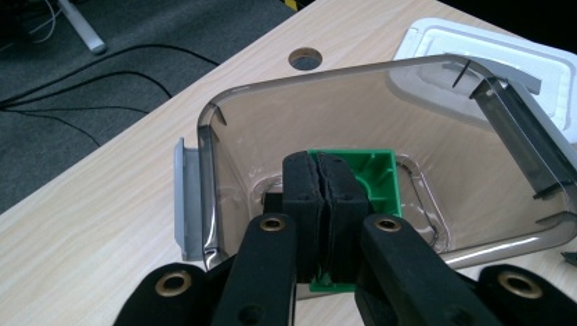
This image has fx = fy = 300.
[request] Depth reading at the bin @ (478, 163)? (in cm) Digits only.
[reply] 33.8
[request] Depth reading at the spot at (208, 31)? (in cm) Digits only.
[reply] 147.0
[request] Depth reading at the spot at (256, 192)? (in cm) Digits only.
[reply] 33.3
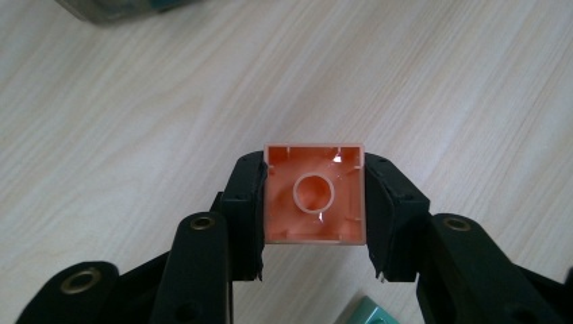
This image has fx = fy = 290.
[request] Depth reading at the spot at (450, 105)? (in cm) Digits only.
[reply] 16.8
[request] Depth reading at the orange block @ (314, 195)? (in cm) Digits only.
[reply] 9.7
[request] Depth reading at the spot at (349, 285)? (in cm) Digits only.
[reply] 14.7
